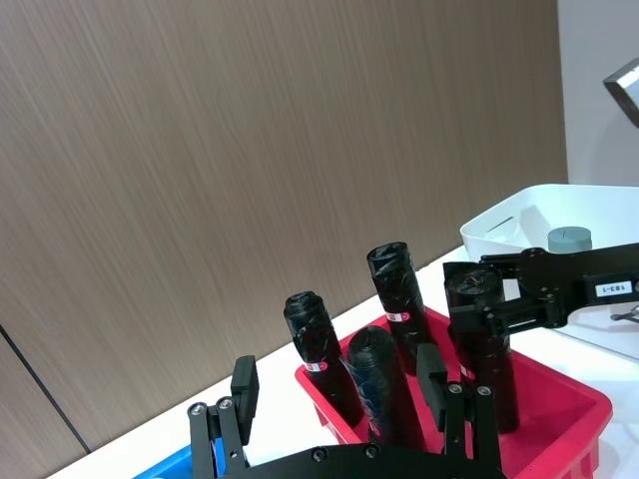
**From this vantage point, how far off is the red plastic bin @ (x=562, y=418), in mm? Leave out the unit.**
337

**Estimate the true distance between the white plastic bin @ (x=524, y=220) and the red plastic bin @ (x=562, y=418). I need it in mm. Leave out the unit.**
348

